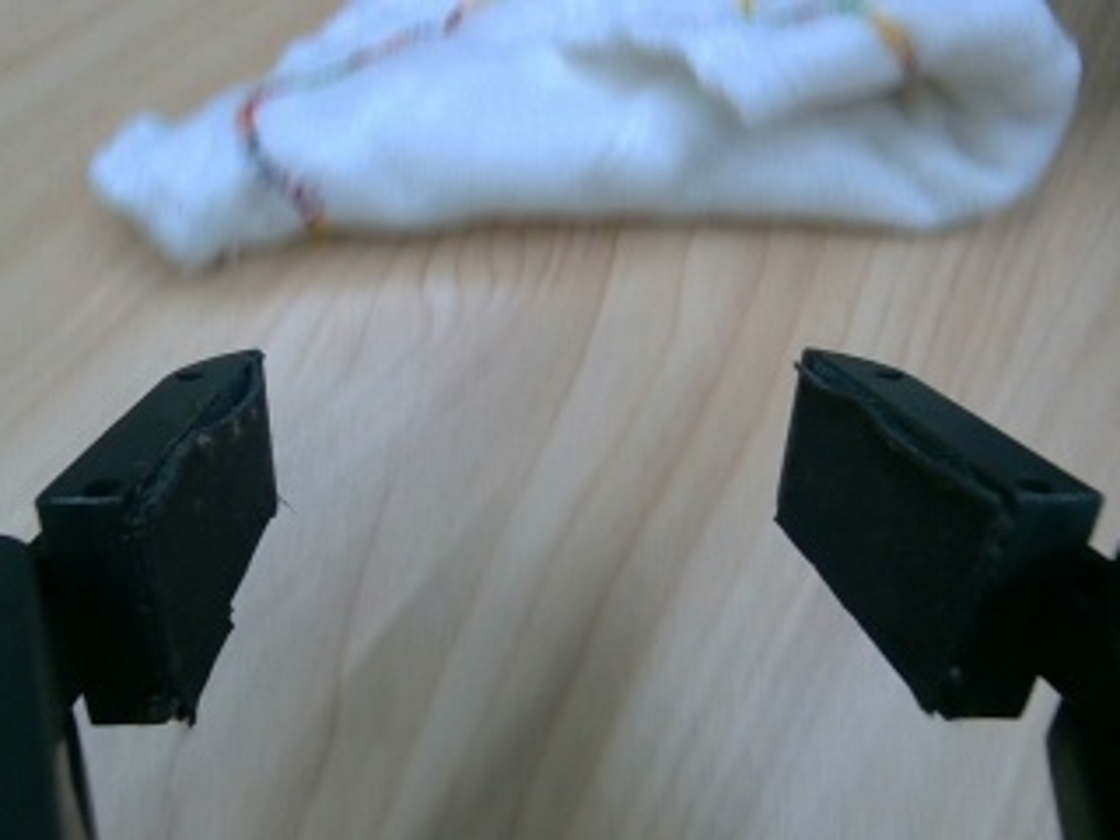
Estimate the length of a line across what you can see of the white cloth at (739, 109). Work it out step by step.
Physical size ≈ 21.3 cm
Edge pixels: (115, 143), (1076, 92)
Size in the image = sqrt((1076 - 115)^2 + (143 - 92)^2) = 962 px
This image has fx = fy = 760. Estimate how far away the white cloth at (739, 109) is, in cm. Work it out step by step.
Distance from the camera = focal length * physical size / size in the image = 760 * 21.3 / 962 = 16.8 cm
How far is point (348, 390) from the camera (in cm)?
15.3
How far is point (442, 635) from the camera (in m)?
0.131
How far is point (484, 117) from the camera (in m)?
0.160
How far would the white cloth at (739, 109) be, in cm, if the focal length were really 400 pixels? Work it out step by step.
Distance from the camera = focal length * physical size / size in the image = 400 * 21.3 / 962 = 8.9 cm
